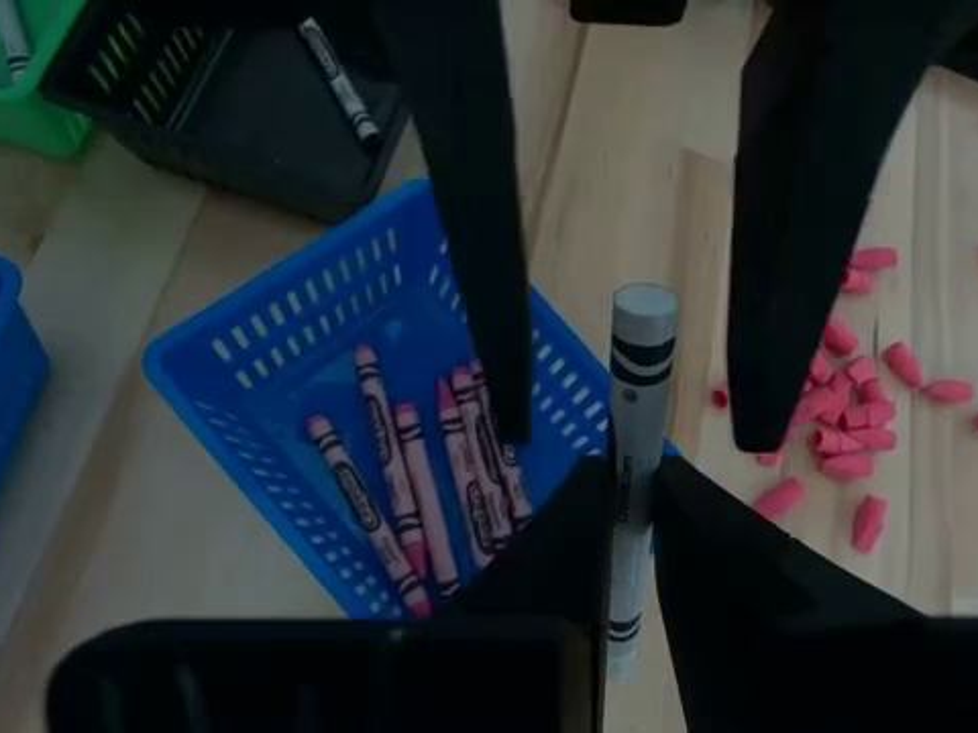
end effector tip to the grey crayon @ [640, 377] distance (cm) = 2.6
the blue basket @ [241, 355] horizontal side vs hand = left
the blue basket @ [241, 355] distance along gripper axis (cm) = 12.0
